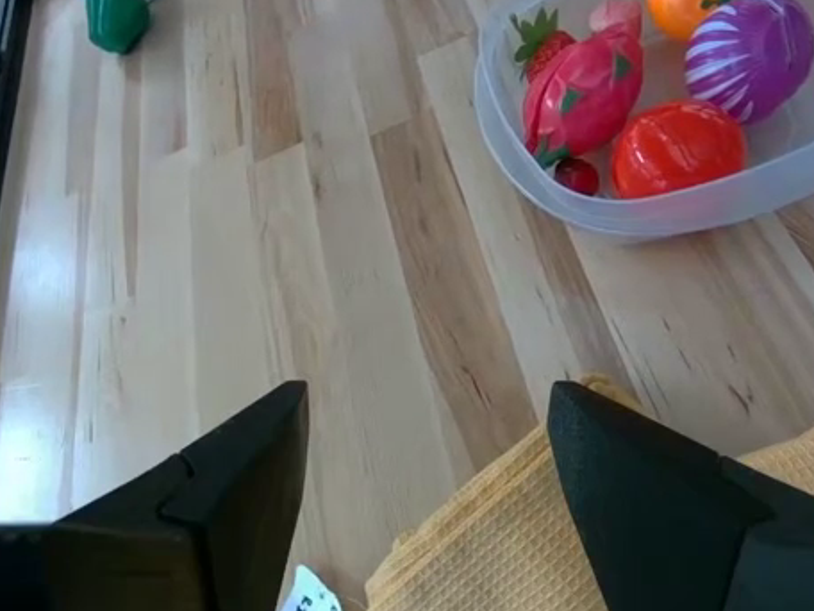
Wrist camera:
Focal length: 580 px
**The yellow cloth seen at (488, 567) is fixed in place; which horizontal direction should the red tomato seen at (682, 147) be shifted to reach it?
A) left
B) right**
A

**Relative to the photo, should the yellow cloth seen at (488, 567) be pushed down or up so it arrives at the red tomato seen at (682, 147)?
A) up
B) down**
A

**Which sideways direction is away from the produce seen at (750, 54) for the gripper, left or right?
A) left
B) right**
A

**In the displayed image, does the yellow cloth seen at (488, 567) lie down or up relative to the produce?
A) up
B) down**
B

